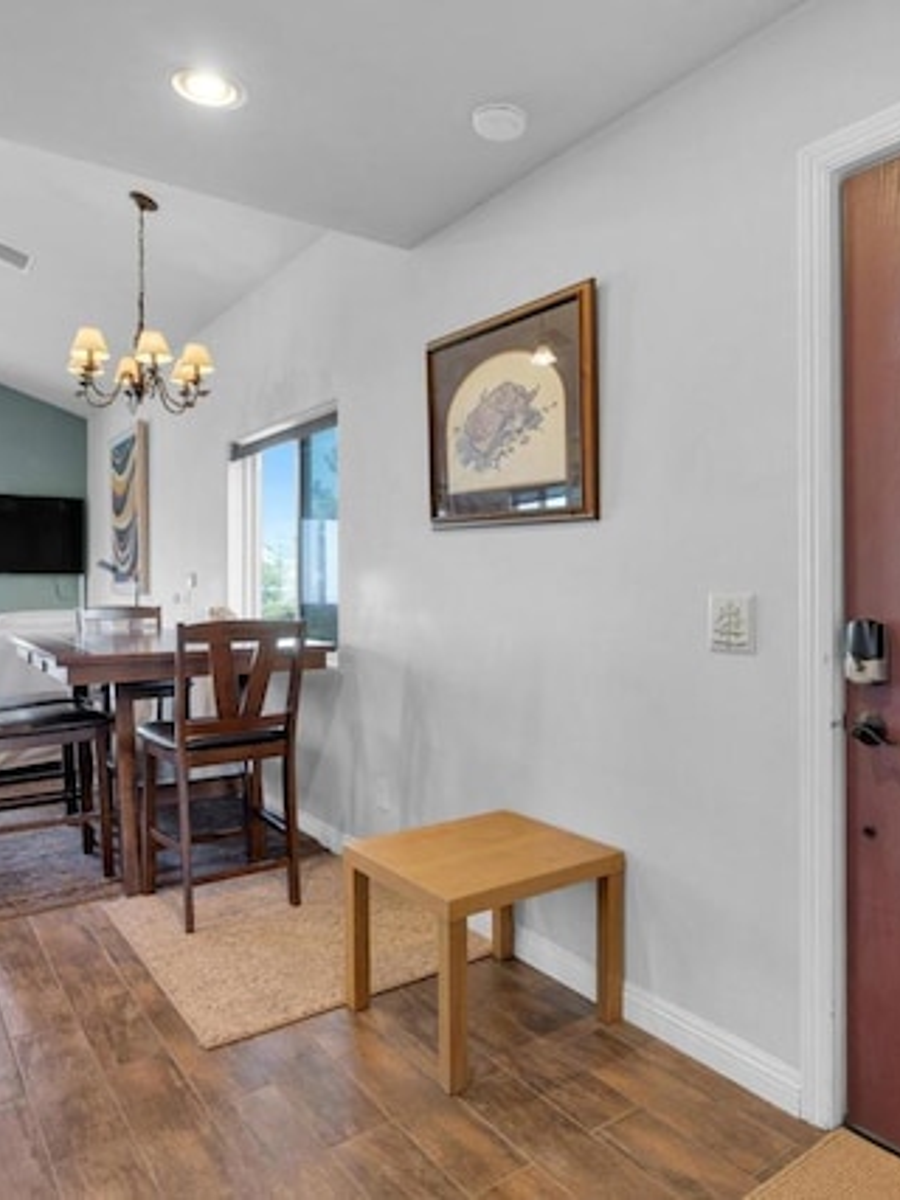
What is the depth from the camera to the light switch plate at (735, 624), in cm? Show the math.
Edge pixels: (732, 594), (732, 654)
Actual size parallel to the image plane ≈ 14.0 cm
Size in pixels = 654 - 594 = 60 px
Focal length ≈ 840 px
Depth = focal length · actual size / size in pixels = 840 · 14.0 / 60 = 196.0 cm
